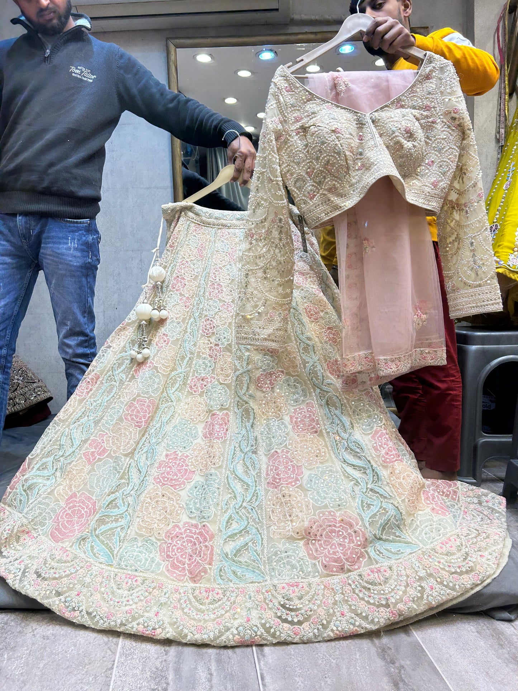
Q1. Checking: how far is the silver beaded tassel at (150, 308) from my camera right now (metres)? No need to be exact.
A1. 1.7 metres

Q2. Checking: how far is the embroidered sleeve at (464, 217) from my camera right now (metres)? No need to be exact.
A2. 1.5 metres

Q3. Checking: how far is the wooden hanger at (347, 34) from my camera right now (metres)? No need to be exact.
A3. 1.5 metres

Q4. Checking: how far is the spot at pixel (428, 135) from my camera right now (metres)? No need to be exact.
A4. 1.5 metres

